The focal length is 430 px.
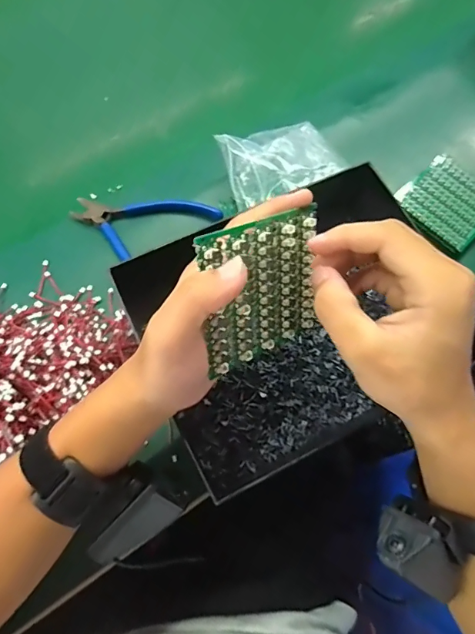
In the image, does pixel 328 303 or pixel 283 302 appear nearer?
pixel 328 303

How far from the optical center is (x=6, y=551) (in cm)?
25.4

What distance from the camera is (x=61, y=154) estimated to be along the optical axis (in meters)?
0.762

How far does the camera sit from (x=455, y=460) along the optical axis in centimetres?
23.1

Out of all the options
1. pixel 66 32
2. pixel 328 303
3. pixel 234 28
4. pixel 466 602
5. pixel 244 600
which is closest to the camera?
pixel 328 303

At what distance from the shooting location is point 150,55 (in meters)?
0.773

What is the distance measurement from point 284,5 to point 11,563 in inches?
38.21

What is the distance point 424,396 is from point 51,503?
211mm

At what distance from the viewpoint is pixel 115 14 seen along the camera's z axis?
2.253ft

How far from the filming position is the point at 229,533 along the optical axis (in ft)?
1.550

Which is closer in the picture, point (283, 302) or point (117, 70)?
point (283, 302)

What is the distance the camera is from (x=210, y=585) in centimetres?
45.6

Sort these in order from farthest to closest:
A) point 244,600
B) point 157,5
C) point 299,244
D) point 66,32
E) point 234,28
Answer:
point 234,28 → point 157,5 → point 66,32 → point 244,600 → point 299,244

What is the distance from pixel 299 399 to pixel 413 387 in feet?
0.442

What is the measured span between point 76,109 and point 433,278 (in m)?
0.734

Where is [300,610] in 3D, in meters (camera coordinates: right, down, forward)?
(0.065, 0.304, 0.458)

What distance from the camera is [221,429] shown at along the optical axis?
0.338 meters

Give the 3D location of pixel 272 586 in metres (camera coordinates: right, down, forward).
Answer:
(0.036, 0.277, 0.454)

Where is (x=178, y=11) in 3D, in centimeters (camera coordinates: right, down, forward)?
(-10.6, -54.7, 75.6)

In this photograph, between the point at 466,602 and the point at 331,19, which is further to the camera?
the point at 331,19

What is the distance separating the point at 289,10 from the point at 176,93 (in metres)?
0.272

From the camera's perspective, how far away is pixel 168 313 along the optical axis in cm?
20.7

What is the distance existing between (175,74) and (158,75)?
0.112 feet
